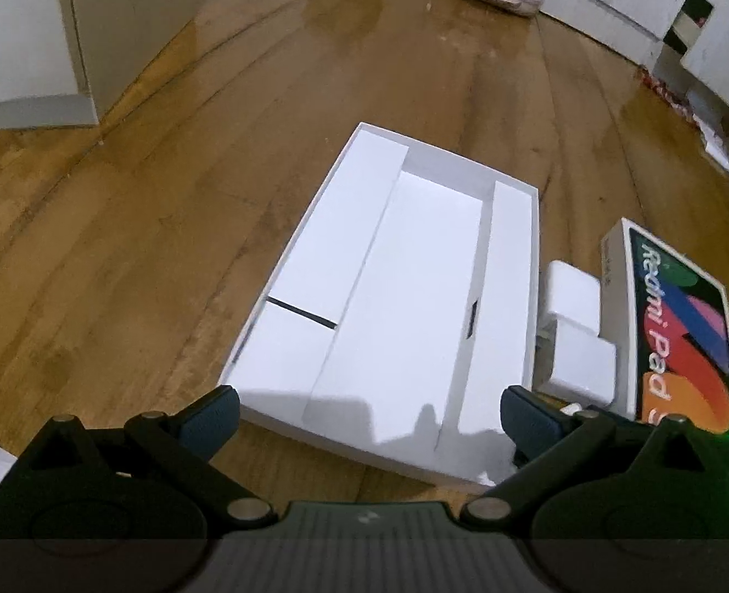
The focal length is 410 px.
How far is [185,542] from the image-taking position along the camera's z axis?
1.99 inches

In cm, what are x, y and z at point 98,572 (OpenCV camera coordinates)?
(-3.8, 3.9, 4.0)

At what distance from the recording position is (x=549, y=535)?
0.169 ft

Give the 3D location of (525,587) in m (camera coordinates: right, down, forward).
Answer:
(0.022, 0.039, 0.042)

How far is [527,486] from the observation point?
2.67 inches

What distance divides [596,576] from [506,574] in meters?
0.01

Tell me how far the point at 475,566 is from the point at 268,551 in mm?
30

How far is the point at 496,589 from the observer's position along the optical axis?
0.04m

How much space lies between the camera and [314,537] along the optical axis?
0.06 metres

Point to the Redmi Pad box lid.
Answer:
(676, 333)

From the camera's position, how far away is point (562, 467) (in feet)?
0.24

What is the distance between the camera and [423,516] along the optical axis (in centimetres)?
6.0

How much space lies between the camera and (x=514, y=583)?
4.3 cm

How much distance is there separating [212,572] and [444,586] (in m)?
0.03

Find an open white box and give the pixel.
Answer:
(407,295)
